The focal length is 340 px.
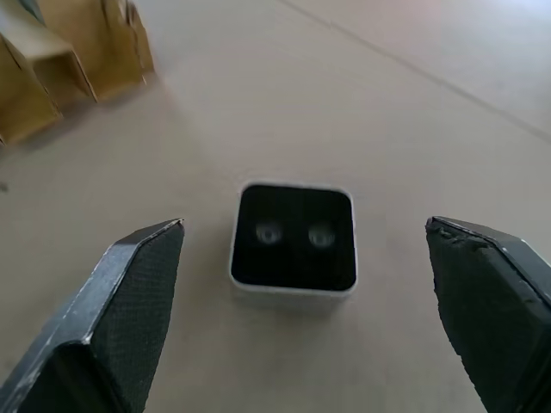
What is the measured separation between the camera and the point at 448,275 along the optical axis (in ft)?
0.28

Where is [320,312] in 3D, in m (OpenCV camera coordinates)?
(0.018, 0.039, 0.123)

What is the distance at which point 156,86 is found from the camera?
19.1 centimetres

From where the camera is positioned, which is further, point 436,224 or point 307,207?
point 307,207

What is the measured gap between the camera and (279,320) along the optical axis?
0.12 meters

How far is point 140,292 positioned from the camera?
0.233 feet

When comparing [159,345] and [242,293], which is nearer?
[159,345]

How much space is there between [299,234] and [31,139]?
5.66 inches

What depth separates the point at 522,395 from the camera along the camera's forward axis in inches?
2.38

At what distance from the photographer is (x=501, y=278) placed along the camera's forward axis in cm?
6.5

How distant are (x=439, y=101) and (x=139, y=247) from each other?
18.6cm

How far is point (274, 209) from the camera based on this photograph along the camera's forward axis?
4.86 inches

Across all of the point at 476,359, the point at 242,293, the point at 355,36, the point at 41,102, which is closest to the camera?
the point at 476,359

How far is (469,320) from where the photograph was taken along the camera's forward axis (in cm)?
7.5

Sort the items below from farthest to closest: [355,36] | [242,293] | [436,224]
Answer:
[355,36]
[242,293]
[436,224]

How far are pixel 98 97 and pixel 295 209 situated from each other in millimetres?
117

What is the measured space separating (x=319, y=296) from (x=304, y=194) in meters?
0.04

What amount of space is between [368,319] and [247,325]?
0.138ft

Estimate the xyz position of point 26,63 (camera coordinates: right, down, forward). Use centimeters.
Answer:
(-10.6, -6.1, 14.5)

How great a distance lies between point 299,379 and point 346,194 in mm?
66

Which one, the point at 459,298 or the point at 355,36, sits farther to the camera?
the point at 355,36

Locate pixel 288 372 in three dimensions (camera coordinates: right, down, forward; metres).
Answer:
(0.006, 0.055, 0.110)

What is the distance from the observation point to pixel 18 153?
0.16 meters
